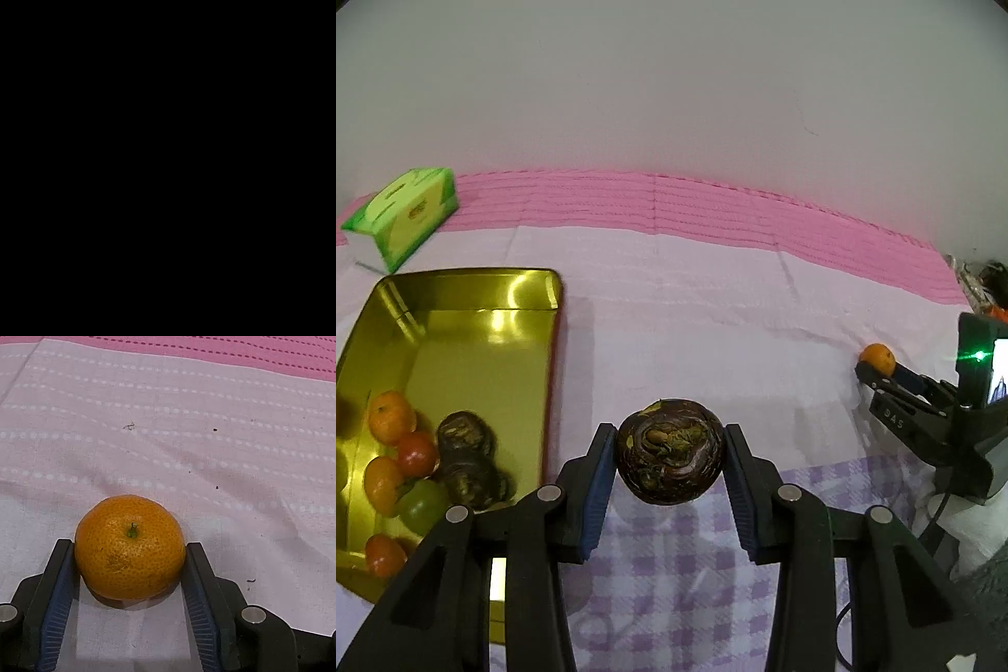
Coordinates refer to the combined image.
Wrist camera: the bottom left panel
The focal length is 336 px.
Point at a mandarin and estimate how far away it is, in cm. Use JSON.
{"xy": [129, 546], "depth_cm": 10.0}
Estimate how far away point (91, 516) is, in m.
0.112
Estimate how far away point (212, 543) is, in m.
0.130
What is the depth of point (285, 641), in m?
0.064
